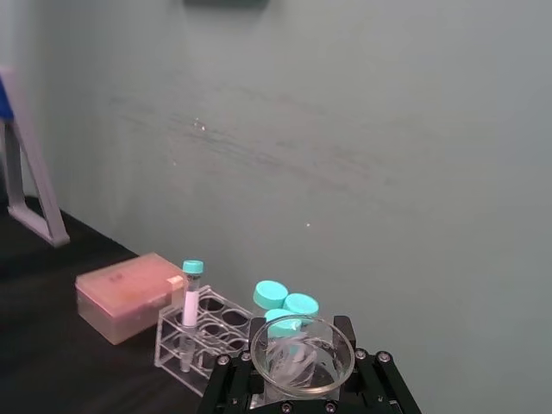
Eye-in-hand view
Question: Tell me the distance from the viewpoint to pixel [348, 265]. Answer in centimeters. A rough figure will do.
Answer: About 70 centimeters from the camera.

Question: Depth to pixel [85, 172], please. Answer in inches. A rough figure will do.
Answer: Maybe 45 inches.

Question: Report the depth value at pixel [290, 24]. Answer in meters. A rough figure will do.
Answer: Looks like 0.66 meters.

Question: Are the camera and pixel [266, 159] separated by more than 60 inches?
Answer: nope

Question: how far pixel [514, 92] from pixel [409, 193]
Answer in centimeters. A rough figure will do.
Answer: Best guess: 21 centimeters.

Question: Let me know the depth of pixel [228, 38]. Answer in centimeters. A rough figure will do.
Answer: It's about 74 centimeters away.

